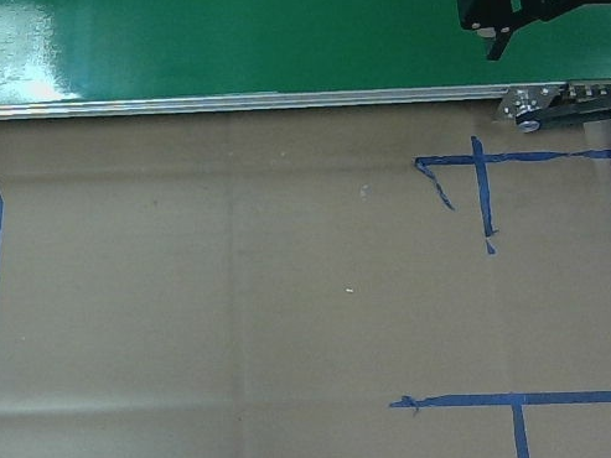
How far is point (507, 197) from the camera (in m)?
0.860
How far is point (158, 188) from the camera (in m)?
0.876
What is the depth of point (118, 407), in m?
0.797
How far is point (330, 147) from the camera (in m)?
0.893
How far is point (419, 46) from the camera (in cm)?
85.7
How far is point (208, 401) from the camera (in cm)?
79.2
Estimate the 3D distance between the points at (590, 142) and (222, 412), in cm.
45.5
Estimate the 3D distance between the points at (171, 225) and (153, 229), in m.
0.019
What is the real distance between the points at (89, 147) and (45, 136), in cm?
5.0
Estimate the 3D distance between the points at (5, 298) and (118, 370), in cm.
13.4
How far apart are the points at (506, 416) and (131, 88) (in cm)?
46.2
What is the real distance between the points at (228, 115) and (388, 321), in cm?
26.7
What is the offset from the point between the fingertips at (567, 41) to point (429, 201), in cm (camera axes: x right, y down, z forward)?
-0.6, 10.6, 32.3
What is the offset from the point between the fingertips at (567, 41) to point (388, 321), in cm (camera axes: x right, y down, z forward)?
-5.7, 21.8, 27.4
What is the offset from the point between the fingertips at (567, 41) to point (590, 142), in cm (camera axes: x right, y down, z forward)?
15.9, 4.8, 33.5
